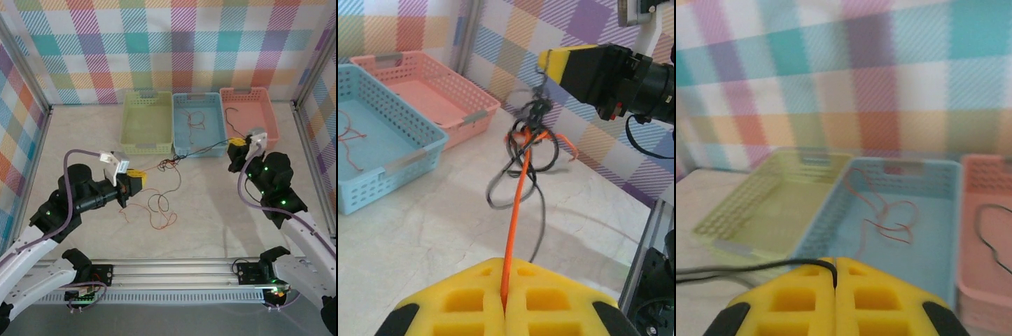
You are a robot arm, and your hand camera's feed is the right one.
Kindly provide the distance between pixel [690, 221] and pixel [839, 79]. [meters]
That's roughly 0.466 meters.
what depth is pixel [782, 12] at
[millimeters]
It's 519 millimeters away.
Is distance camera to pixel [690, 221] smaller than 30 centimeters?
Nope.
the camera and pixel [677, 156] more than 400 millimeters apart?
Yep.
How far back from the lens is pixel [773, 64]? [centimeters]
Maybe 58.8 centimeters.
